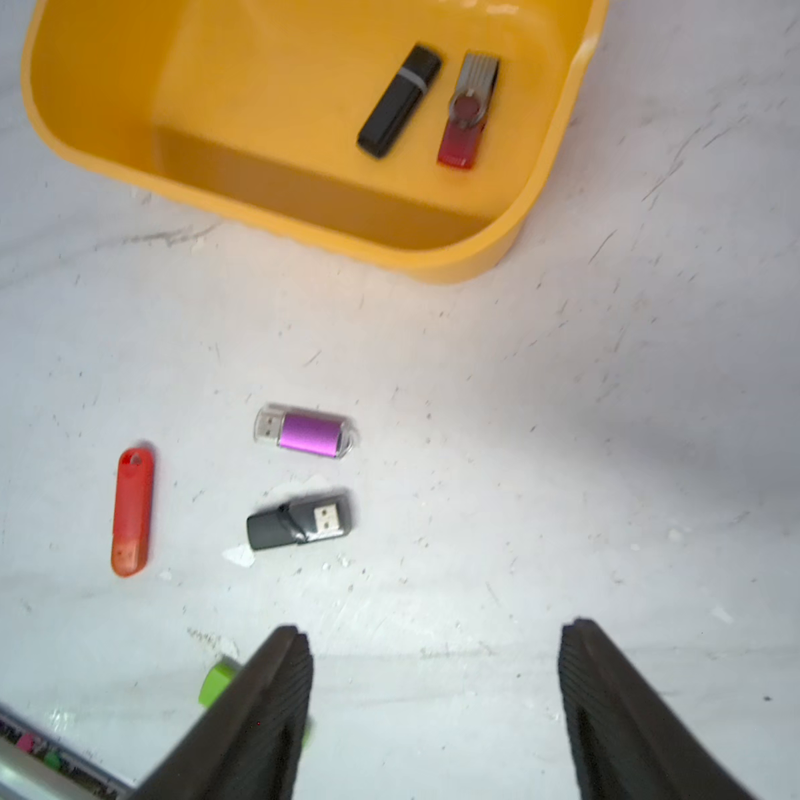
Counting only the direction the gripper points, the red flash drive at pixel column 134, row 495 is ahead of the jaw tips by 13.4 cm.
The lateral correction needed for the red flash drive at pixel column 134, row 495 is to the left.
